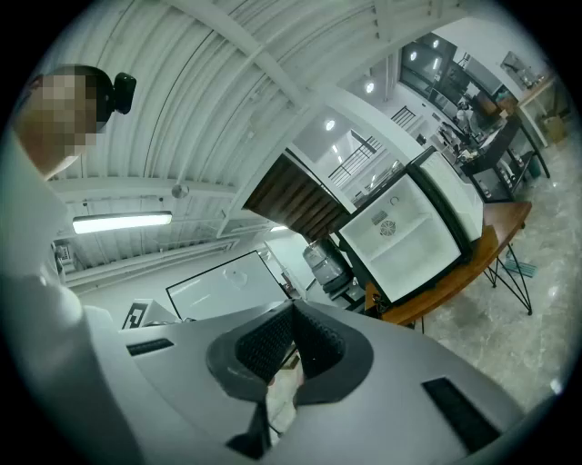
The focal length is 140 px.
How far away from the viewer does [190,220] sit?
2.155m

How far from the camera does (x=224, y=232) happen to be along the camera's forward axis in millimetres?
2906

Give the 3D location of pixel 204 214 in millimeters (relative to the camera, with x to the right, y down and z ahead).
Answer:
(-1691, -339, 2330)

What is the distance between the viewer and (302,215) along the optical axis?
3.204 metres

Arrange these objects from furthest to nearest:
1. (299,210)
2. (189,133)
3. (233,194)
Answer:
1. (299,210)
2. (233,194)
3. (189,133)

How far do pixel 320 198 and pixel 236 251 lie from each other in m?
2.708

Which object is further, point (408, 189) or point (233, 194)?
point (233, 194)

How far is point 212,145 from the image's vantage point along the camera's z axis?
141.9 cm

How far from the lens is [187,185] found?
1.535 m

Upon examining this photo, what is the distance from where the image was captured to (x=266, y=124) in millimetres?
1629

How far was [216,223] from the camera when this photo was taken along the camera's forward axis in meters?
2.715

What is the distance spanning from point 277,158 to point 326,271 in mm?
2347

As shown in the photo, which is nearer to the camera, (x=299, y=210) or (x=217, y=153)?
(x=217, y=153)

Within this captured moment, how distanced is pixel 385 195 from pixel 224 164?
2077 mm

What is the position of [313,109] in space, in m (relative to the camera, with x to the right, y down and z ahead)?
(0.273, -1.689, 1.497)

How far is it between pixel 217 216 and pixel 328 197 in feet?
7.904

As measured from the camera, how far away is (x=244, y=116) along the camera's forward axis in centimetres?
134.2
